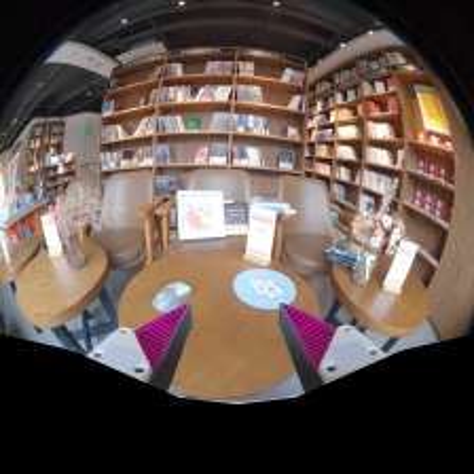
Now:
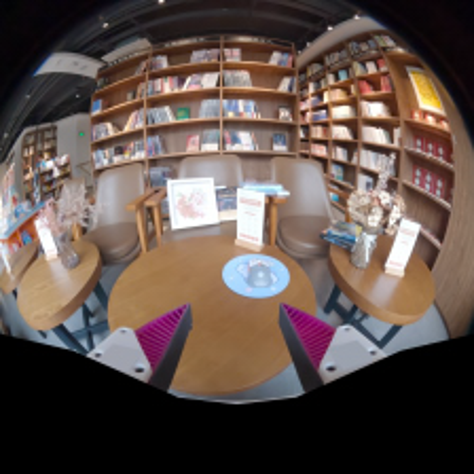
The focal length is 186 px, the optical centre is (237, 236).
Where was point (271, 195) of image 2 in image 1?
[279, 213]
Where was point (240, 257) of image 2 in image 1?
[249, 270]
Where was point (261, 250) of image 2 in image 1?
[269, 265]
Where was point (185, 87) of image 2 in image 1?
[197, 98]
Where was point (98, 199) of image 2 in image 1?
[105, 202]
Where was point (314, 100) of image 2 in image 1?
[320, 119]
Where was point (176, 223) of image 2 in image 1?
[184, 233]
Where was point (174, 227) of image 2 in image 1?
[181, 237]
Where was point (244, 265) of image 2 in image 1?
[253, 278]
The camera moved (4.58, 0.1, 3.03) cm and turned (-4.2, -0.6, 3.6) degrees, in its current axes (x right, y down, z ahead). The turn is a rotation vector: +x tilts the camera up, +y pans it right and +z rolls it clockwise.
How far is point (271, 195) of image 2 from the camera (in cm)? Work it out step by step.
Same point in image 1: (279, 213)
Lens distortion: small
Without the rotation = (279, 213) rotated by (4.2, 0.6, -3.6) degrees = (280, 196)
Shift in x = 280 - 271 = 9 px, too small to triangulate
Depth ≈ 93.1 cm
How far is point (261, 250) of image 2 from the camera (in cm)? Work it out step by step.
Same point in image 1: (269, 265)
Lens distortion: small
Without the rotation = (269, 265) rotated by (4.2, 0.6, -3.6) degrees = (272, 249)
Shift in x = 272 - 261 = 11 px
Pixels from centre = 272 - 237 = 35 px
Depth = (focal length × move right - pixels from centre × move ahead) / shift = (186 × 4.58 - 35 × 3.03) / 11 = (851.88 - 106.05) / 11 = 745.83 / 11 = 67.8 cm
